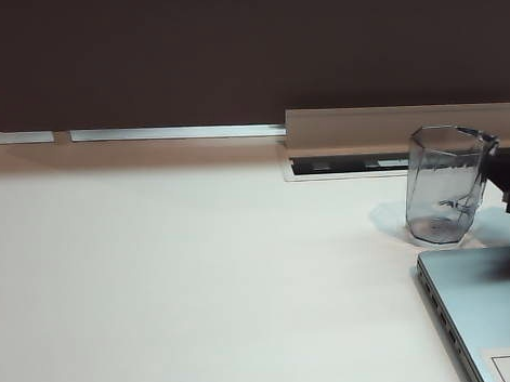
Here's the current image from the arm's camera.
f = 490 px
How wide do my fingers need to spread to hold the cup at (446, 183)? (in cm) That'd be about 7.6 cm.
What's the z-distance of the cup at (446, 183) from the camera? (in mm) Depth: 471 mm.
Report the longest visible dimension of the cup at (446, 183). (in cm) Somewhere around 12.2 cm.
